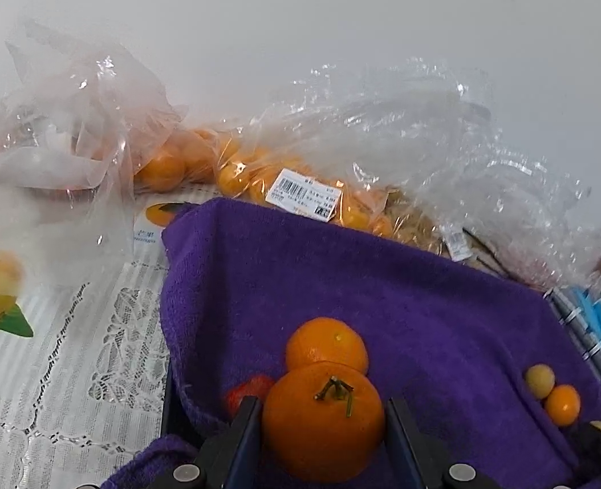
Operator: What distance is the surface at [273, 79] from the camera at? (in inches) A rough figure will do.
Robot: Close to 13 inches.
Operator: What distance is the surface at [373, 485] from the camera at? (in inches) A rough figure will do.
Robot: Close to 5 inches.
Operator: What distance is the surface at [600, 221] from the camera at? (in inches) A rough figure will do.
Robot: Close to 19 inches.
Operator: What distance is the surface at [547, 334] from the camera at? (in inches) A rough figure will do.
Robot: Close to 11 inches.
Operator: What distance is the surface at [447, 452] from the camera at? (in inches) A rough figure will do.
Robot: Close to 3 inches.
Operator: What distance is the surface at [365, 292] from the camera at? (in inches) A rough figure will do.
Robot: Close to 10 inches.
